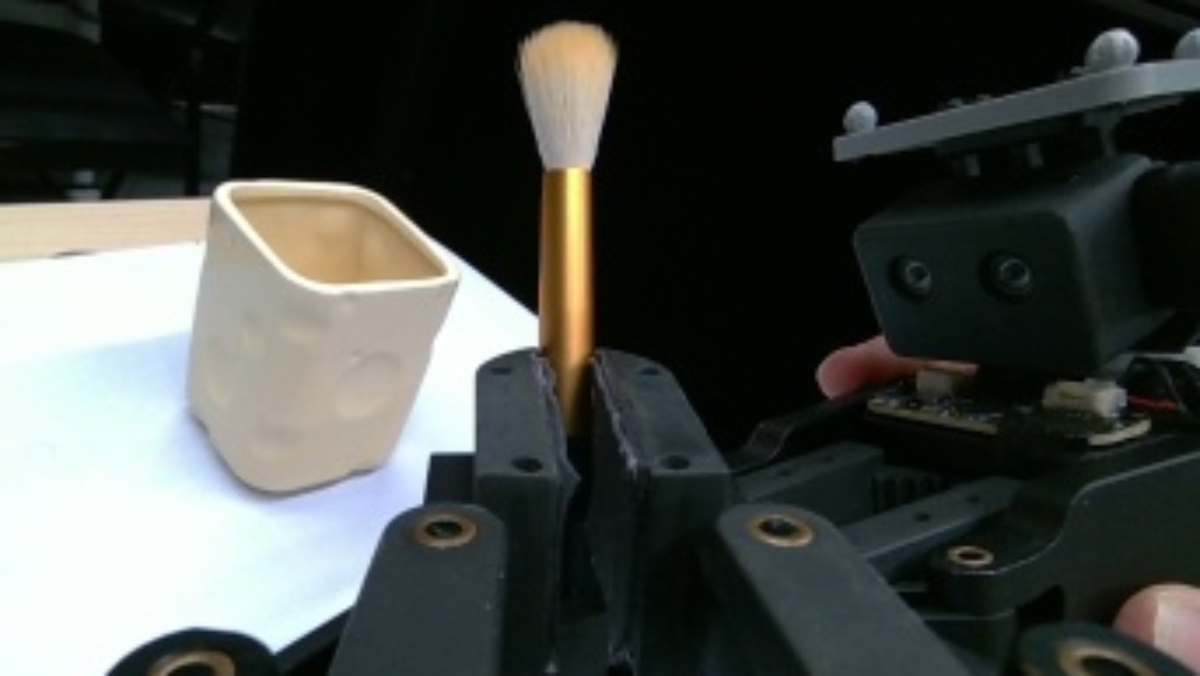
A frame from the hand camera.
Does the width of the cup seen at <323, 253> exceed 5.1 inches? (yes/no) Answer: no
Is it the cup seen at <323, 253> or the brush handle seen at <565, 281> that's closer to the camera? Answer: the brush handle
